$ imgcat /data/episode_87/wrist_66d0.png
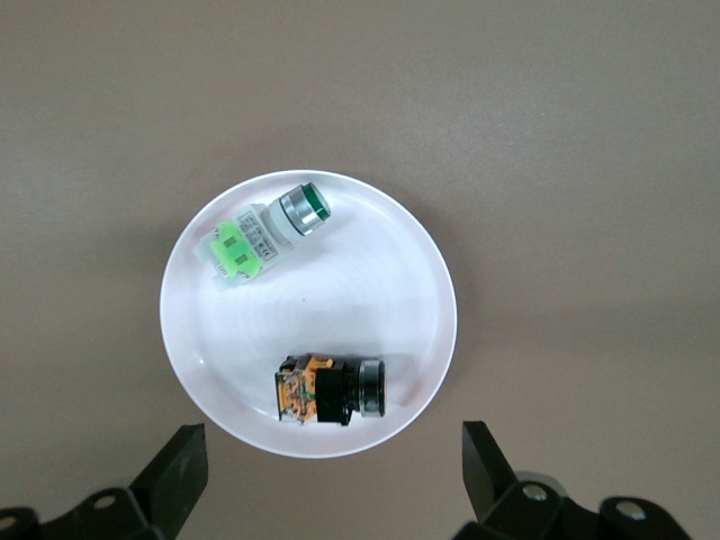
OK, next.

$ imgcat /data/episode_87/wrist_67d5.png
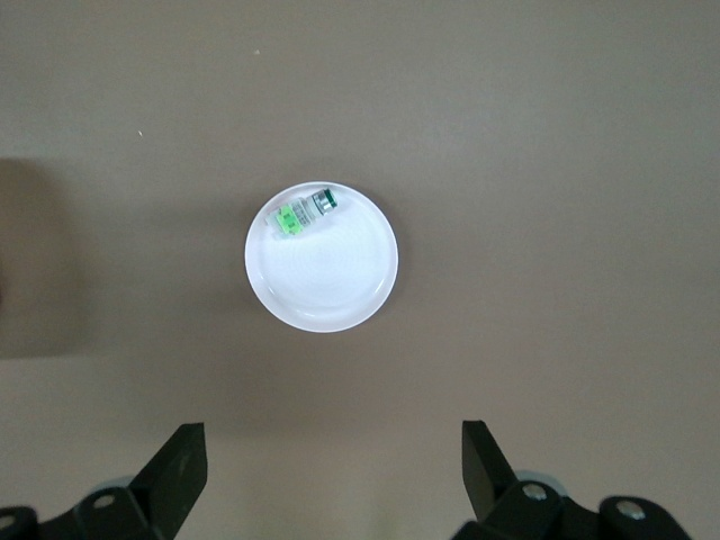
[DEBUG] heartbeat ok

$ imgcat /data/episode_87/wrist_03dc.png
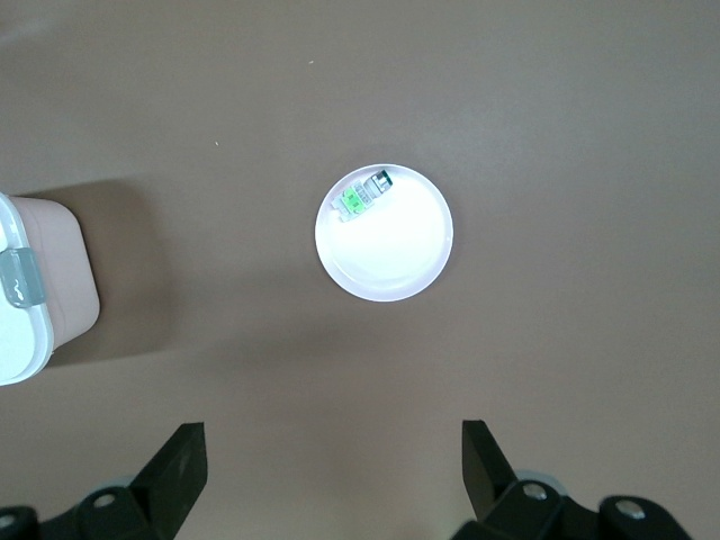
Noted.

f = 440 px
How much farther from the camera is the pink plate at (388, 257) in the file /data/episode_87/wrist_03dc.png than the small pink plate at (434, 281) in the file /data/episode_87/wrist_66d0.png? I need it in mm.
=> 336 mm
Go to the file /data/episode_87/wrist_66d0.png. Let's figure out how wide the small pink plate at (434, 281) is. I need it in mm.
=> 183 mm
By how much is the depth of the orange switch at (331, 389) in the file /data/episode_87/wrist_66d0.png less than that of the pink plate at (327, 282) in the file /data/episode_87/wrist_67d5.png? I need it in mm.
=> 284 mm
